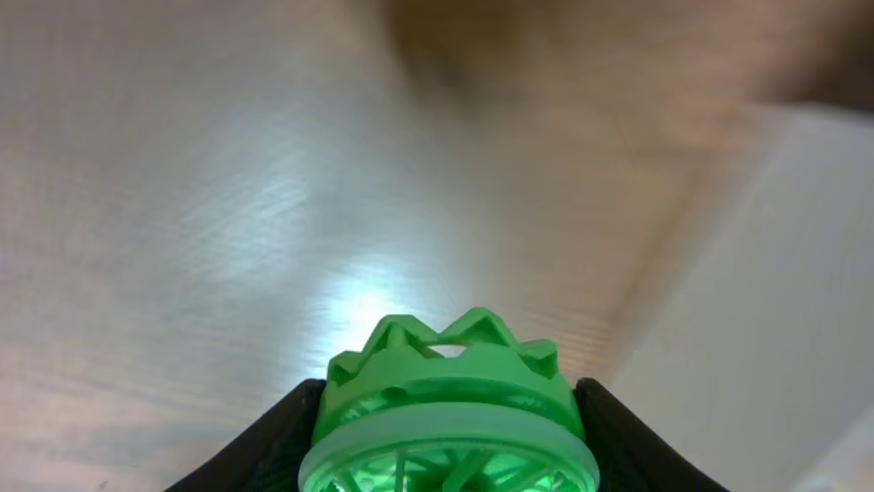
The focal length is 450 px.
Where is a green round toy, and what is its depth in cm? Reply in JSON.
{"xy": [451, 424], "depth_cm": 6.5}
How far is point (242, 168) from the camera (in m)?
0.170
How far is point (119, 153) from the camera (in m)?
0.163
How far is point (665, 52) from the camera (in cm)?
16.9
